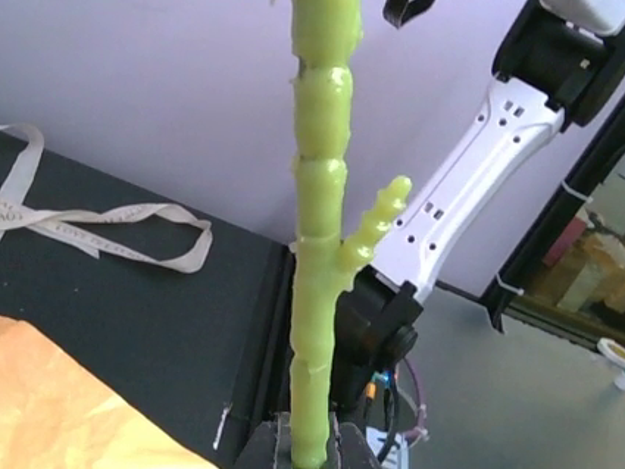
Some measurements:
Input: distance the point at (433, 143) and the point at (452, 90)
A. 3.4 cm
B. 15.6 cm
C. 1.6 cm
D. 7.2 cm
Output: D.
Input: Check whether the distance from the camera to the point at (452, 90) exceeds 50 cm.
A. Yes
B. No
Output: A.
Input: How far does the point at (433, 143) lie from the point of view of this shot?
A. 239.2 cm
B. 77.4 cm
C. 136.0 cm
D. 44.0 cm
Output: B.
Input: Which lies at a shorter distance from the camera: the point at (396, 231) or the point at (227, 6)?
A. the point at (227, 6)
B. the point at (396, 231)
Output: B.
Input: The point at (430, 397) is it farther from camera than the point at (234, 118)?
A. No
B. Yes
Output: A.
Input: What's the camera depth reading for the point at (169, 365)?
A. 15.5 cm
B. 51.1 cm
C. 28.1 cm
D. 8.5 cm
Output: B.
